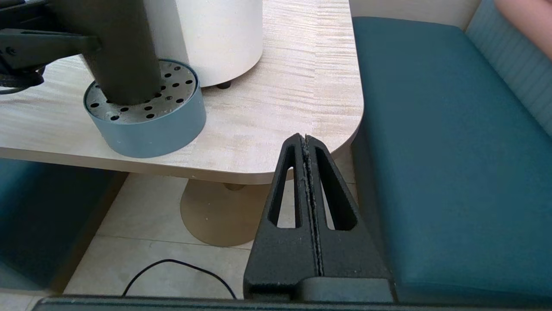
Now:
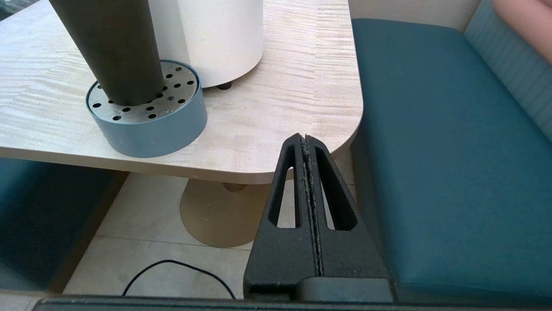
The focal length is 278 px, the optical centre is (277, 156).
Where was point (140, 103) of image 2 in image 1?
[138, 103]
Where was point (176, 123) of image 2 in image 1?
[174, 123]
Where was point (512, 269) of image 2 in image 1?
[514, 269]
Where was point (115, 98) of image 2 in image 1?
[113, 97]
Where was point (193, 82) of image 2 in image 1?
[192, 81]
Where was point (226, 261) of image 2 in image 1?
[226, 260]
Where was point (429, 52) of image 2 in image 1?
[430, 50]
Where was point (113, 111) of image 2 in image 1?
[111, 111]
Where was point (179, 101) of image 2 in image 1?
[177, 100]
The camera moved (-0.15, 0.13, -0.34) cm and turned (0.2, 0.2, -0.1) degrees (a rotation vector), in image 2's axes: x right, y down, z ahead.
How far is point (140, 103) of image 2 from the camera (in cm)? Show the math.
Same point in image 1: (138, 103)
Lens distortion: small
Without the rotation = (138, 103) rotated by (-0.2, -0.2, 0.1) degrees = (137, 104)
Parallax in x = 137 - 140 = -3 px, too small to triangulate
Estimated depth ≈ 29.1 cm
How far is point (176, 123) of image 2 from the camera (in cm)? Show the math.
Same point in image 1: (174, 123)
Lens distortion: small
Without the rotation = (174, 123) rotated by (-0.2, -0.2, 0.1) degrees = (173, 124)
Parallax in x = 173 - 176 = -3 px, too small to triangulate
Estimated depth ≈ 29.0 cm
